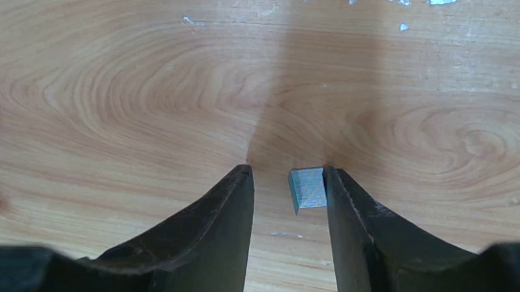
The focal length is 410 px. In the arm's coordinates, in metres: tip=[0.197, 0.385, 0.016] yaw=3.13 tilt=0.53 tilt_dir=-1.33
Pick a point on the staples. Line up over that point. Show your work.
Staples: pixel (305, 190)
Where the gripper would land: (280, 173)
Offset right in the picture ≈ 0.010 m
Offset up in the picture ≈ -0.006 m
Picture right, in the arm's axes = (cos(yaw), sin(yaw)) = (cos(3.13), sin(3.13)) = (-1.000, 0.012)
Picture up, in the arm's axes = (-sin(yaw), cos(yaw)) = (-0.012, -1.000)
Move = offset right × picture right + offset up × picture up = 0.010 × (-1.000, 0.012) + (-0.006) × (-0.012, -1.000) = (-0.010, 0.006) m
Goal = tip + move = (0.197, 0.385) + (-0.010, 0.006) = (0.187, 0.391) m
Distance to move = √((-0.010)² + 0.006²) = 0.012 m
Already lined up (within 0.02 m)? 0.012 < 0.02, so yes
